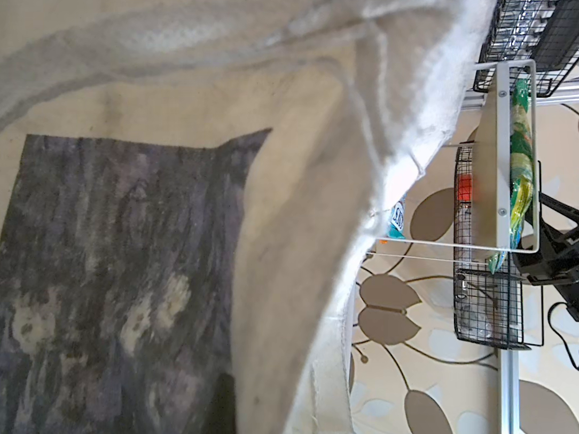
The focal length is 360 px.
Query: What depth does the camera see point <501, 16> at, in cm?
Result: 38.5
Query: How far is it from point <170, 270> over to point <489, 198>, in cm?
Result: 45.7
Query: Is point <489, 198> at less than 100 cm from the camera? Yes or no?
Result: Yes
